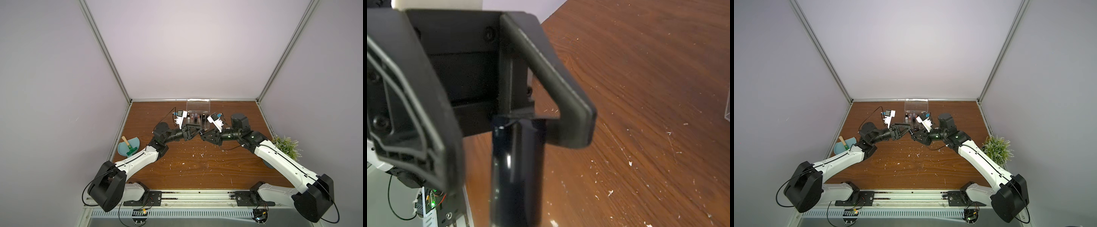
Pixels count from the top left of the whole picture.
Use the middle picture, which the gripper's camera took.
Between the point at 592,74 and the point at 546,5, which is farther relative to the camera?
the point at 546,5

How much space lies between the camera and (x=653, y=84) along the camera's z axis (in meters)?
0.427

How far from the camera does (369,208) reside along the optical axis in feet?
1.846

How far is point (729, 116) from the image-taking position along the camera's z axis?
0.352m

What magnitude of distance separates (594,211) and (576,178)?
5.7cm

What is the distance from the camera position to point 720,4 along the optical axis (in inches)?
18.29

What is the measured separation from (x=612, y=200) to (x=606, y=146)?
8.2 cm

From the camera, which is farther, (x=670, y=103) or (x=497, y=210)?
(x=670, y=103)

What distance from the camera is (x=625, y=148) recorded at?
38.4 centimetres

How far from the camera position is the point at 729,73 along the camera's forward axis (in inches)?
15.30

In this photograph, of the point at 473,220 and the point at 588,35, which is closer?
the point at 473,220

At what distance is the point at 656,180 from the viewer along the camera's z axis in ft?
1.124

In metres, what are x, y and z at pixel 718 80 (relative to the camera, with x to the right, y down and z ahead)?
(0.242, -0.045, 0.388)

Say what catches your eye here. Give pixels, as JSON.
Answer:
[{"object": "glossy black lipstick", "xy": [517, 178]}]

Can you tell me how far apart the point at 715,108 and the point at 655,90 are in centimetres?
8.1

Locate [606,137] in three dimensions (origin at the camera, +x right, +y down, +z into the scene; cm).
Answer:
(9.2, 3.8, 40.7)

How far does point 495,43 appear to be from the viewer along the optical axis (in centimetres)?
13.3

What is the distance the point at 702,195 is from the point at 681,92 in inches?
5.93
